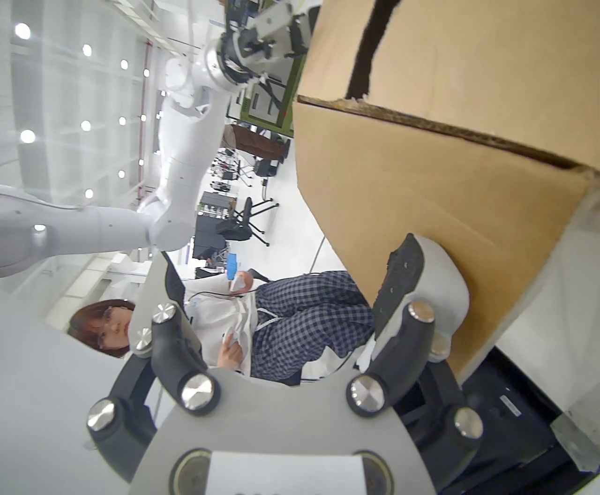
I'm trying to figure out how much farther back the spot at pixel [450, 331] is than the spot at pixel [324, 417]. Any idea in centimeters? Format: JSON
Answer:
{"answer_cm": 2.2}
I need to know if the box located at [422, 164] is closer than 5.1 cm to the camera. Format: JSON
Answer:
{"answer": false}
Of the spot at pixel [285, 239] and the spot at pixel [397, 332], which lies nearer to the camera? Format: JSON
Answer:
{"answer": "spot at pixel [397, 332]"}
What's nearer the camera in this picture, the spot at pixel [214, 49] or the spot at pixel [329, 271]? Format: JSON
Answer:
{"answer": "spot at pixel [214, 49]"}
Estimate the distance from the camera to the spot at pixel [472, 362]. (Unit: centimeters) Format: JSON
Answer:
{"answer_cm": 8.4}
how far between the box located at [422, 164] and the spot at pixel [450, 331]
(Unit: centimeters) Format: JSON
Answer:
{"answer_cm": 7.0}
